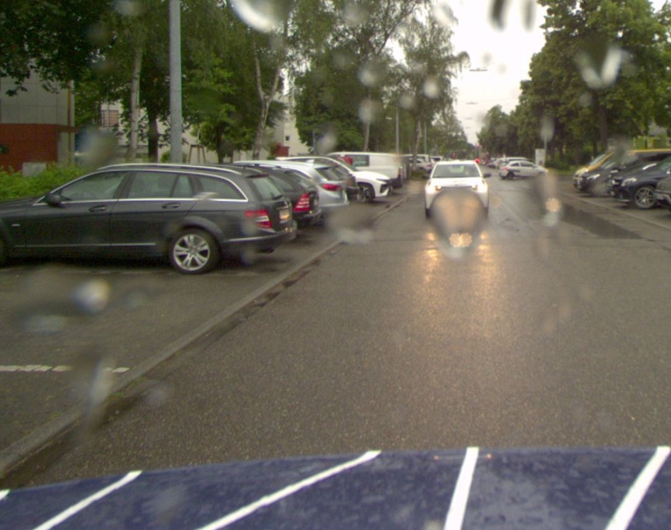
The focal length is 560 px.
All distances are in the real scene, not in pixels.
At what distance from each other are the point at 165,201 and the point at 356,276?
2759 millimetres

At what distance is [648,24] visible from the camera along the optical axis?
24593mm

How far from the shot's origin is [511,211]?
1660 centimetres

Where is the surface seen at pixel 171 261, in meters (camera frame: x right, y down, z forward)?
(-2.00, -0.10, 8.28)

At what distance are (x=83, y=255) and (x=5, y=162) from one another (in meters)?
30.7

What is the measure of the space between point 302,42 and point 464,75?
1671 centimetres

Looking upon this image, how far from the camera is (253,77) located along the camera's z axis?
37244 millimetres

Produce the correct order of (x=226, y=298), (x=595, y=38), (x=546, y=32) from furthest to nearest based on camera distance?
(x=546, y=32) → (x=595, y=38) → (x=226, y=298)

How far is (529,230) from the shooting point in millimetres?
12100

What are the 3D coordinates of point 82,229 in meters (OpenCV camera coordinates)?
(-3.10, -0.54, 8.38)

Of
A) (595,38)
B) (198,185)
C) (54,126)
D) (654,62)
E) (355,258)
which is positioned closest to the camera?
(198,185)

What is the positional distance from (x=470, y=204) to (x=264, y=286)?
778cm

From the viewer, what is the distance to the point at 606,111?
29214 millimetres

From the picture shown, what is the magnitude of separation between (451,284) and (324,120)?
64.2 m

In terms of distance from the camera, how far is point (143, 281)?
28.5 ft

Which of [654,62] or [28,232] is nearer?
[28,232]

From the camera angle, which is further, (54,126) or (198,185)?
(54,126)

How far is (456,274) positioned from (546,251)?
245cm

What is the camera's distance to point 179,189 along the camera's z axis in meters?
8.31

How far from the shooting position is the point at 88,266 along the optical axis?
8.46 metres

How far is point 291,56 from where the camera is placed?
1145 inches

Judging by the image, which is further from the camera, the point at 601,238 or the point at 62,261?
the point at 601,238

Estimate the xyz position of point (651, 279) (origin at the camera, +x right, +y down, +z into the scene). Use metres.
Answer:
(4.42, 0.29, 7.25)
